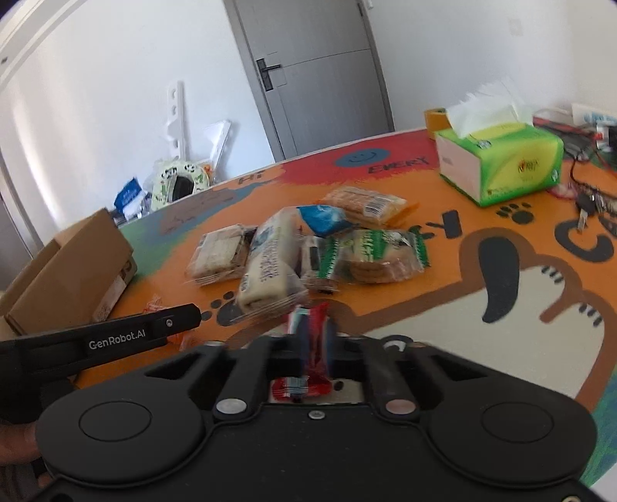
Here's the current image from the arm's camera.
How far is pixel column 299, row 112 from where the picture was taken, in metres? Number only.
1.724

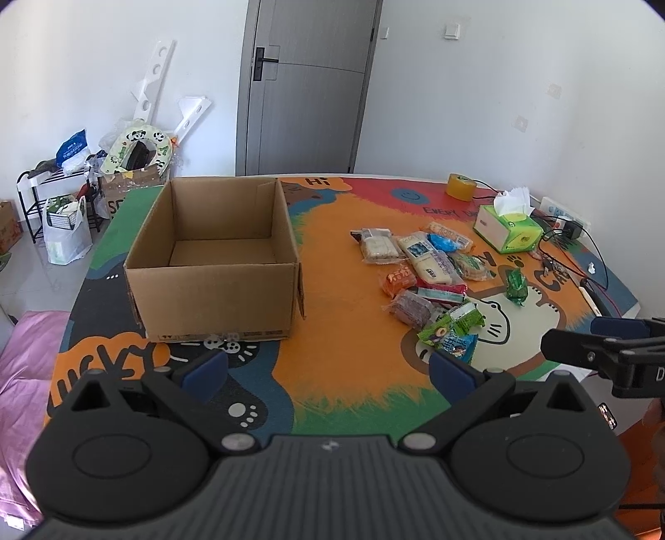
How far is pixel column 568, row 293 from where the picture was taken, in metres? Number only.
0.472

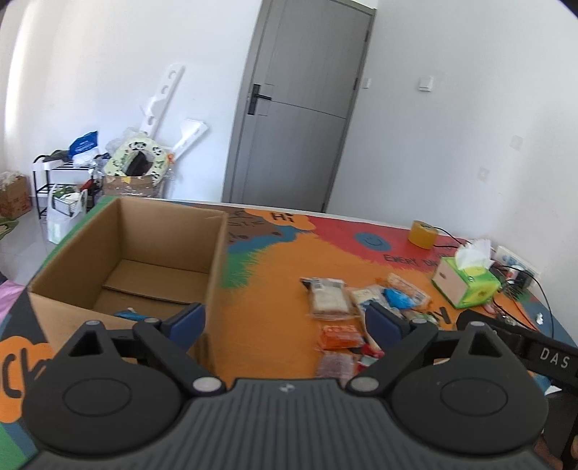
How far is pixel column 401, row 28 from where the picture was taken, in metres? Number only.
1.196

